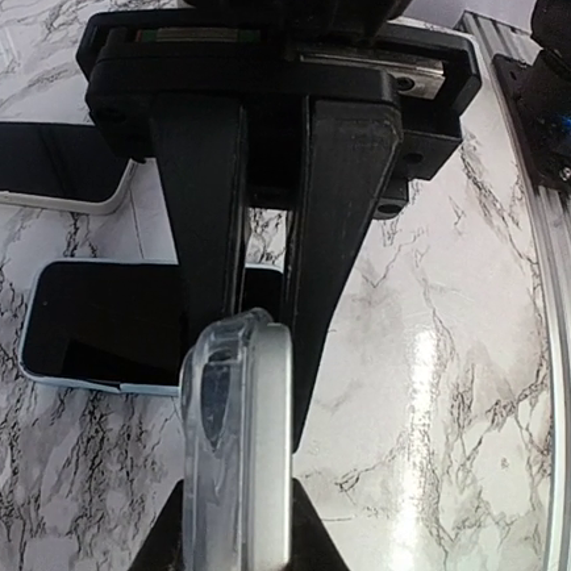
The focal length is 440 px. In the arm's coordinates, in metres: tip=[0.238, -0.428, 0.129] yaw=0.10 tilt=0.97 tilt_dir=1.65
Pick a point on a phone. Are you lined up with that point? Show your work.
Phone: pixel (45, 166)
Going straight down, the gripper lands at: (237, 499)
Error right in the image ≈ -0.132 m
Error up in the image ≈ 0.210 m
Image right, in the arm's axes = (cos(yaw), sin(yaw)) = (cos(0.10), sin(0.10)) = (0.995, 0.100)
Image up, in the arm's axes = (-sin(yaw), cos(yaw)) = (-0.100, 0.995)
Move = error right × image right + error up × image up = -0.132 × (0.995, 0.100) + 0.210 × (-0.100, 0.995) = (-0.152, 0.196) m
Target = tip + move = (0.238, -0.428) + (-0.152, 0.196) = (0.086, -0.232) m
Length of the move = √((-0.152)² + 0.196²) = 0.248 m
Lined up (within 0.02 m)? 0.248 ≥ 0.02, so no
